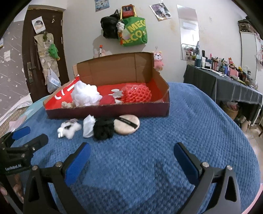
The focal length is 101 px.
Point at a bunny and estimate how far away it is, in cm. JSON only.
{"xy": [69, 128], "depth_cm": 19.7}
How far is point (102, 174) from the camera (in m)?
0.123
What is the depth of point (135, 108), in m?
0.208
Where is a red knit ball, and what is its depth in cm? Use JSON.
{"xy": [106, 100], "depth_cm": 24.6}
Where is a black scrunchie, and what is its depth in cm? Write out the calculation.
Location: (103, 129)
Endpoints: (103, 117), (103, 140)
Size in pixels = 140 - 117 = 23 px
Actual size ~ 4.1 cm
Depth = focal length * actual size / size in pixels = 101 * 4.1 / 23 = 18.0 cm
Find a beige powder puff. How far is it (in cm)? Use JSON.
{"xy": [127, 126], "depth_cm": 19.3}
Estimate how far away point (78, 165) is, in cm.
7.5
